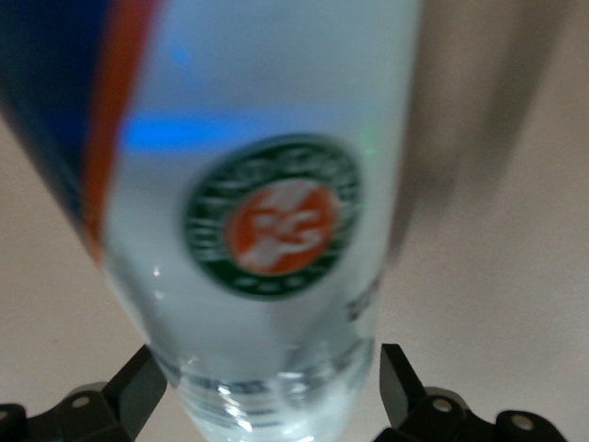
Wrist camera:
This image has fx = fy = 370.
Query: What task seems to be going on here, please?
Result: It looks as though a gripper is being used to pick up or handle a clear plastic bottle.
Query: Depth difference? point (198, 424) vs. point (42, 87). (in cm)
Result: 5.0 centimeters
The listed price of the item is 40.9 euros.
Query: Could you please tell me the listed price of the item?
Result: The listed price of the item is 40.9 euros.
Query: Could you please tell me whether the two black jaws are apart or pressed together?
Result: The two black jaws are apart.
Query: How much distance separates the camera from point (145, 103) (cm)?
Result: 9.6 centimeters
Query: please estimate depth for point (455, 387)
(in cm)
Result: 25.0 centimeters
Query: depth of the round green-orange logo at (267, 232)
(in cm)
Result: 11.0 centimeters
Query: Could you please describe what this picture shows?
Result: The picture shows a blurry close-up of a clear plastic bottle with a round green and orange logo and a dark blue and orange section, with two black gripper jaws at the bottom edge and a plain pale surface behind.
